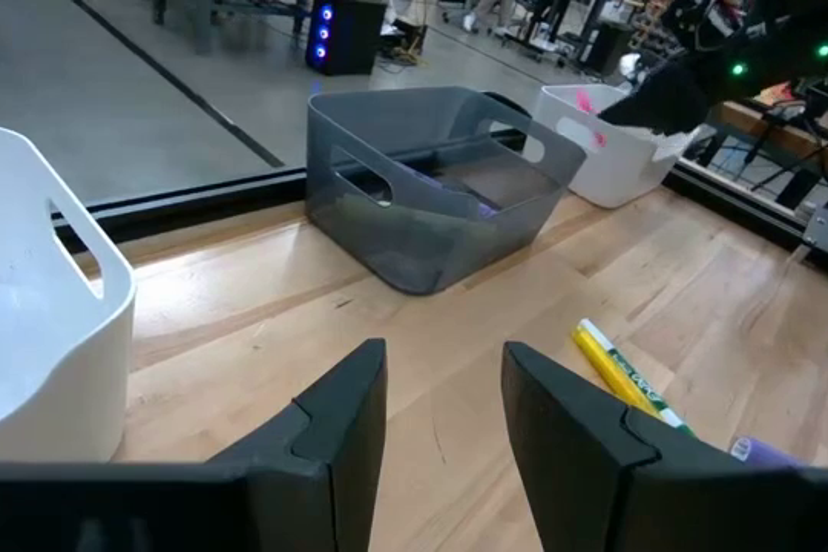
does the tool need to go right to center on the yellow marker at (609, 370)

yes

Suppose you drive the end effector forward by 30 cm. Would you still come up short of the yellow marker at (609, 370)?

no

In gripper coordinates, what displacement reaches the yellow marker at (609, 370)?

right 11.5 cm; down 10.3 cm; forward 17.4 cm

